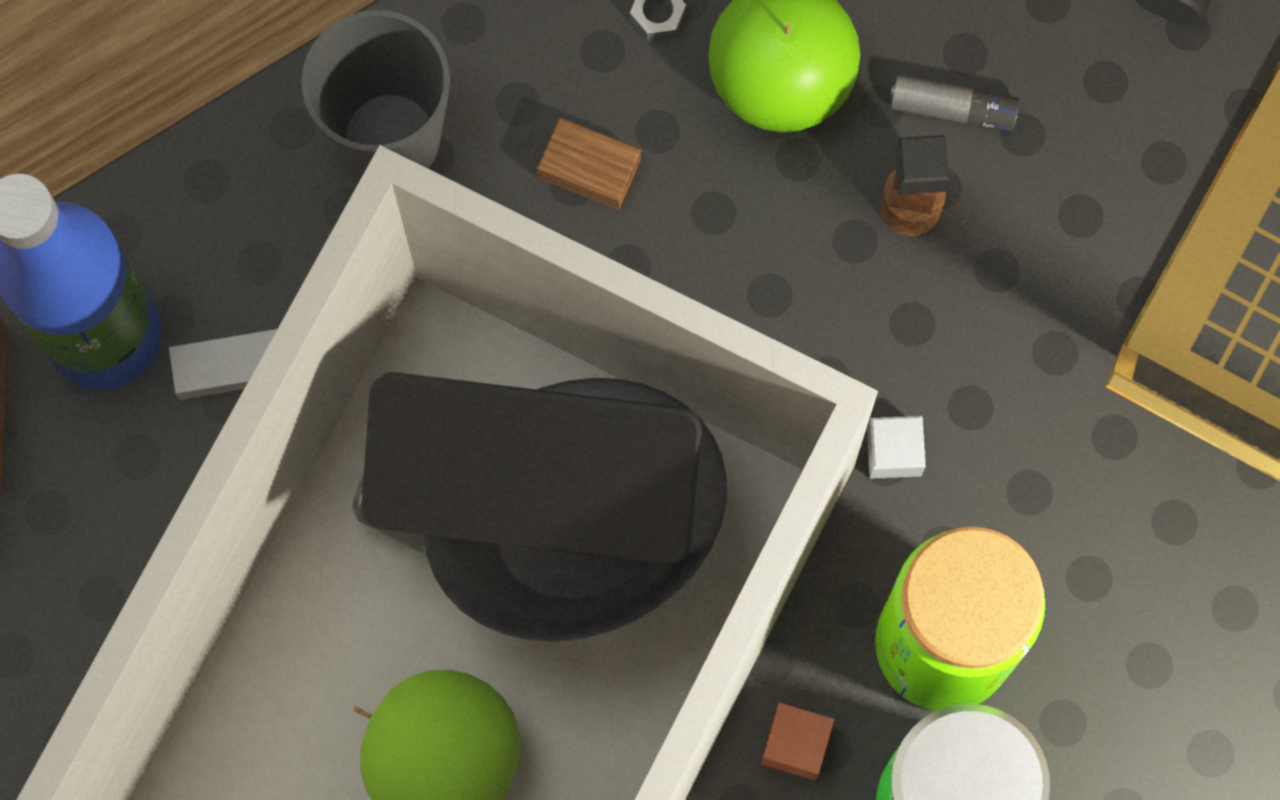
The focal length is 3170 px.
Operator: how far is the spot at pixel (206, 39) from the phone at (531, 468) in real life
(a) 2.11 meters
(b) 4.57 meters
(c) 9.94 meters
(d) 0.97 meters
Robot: (d) 0.97 meters
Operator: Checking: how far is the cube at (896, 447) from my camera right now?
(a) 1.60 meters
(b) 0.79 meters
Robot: (a) 1.60 meters
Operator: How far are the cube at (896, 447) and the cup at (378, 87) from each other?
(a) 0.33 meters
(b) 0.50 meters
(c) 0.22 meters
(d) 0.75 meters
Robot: (a) 0.33 meters
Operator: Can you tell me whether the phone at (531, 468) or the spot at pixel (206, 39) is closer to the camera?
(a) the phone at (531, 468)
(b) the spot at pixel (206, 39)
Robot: (a) the phone at (531, 468)
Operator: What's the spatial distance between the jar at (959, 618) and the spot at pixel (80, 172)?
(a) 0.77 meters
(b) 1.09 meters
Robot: (b) 1.09 meters
